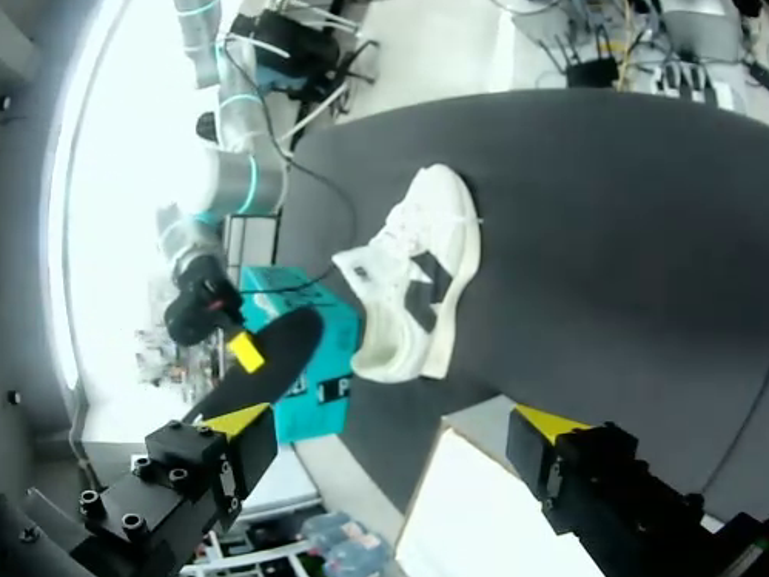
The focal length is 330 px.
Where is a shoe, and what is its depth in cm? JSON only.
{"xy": [412, 272], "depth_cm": 37.8}
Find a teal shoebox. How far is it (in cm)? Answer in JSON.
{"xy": [312, 411], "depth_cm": 60.6}
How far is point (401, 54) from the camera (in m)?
1.736
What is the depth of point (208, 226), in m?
0.437
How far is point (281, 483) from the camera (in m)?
2.662
